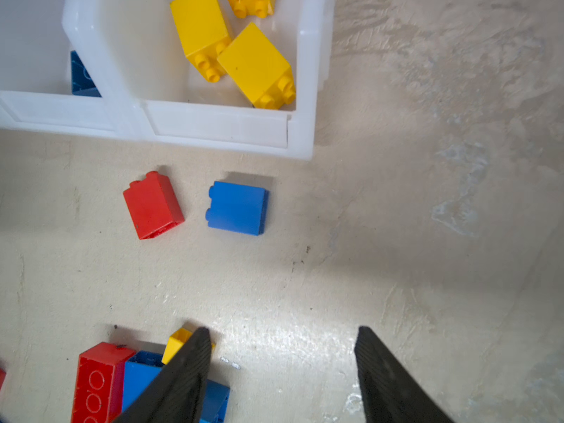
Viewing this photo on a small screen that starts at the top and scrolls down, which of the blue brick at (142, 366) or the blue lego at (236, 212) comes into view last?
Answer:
The blue brick.
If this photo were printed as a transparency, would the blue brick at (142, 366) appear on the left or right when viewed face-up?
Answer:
Left.
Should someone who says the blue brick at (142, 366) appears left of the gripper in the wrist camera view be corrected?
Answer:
No.
